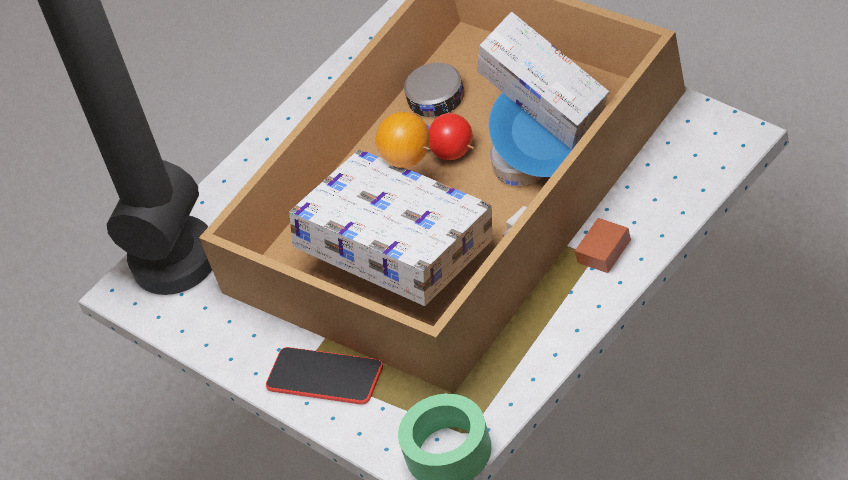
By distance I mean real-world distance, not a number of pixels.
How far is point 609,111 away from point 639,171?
123mm

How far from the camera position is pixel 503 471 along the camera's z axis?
388.8 centimetres

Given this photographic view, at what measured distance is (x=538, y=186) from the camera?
3.390 meters

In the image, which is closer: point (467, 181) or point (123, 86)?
point (123, 86)

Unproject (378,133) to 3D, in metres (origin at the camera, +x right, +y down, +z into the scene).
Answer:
(-0.062, -0.146, 3.319)

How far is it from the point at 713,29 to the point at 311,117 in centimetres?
127.1

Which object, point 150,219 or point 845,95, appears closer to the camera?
point 150,219

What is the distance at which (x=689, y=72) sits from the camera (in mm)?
4388

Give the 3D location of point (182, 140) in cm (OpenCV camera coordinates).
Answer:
(-45.4, -18.7, 453.9)

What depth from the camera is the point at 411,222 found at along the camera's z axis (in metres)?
3.248

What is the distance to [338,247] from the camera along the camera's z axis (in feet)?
10.678

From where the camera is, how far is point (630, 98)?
10.903ft

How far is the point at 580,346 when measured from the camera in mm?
3192

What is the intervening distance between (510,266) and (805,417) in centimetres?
84.5

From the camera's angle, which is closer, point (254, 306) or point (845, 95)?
point (254, 306)

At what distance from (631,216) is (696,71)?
1117 mm

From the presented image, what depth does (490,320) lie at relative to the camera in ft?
10.498
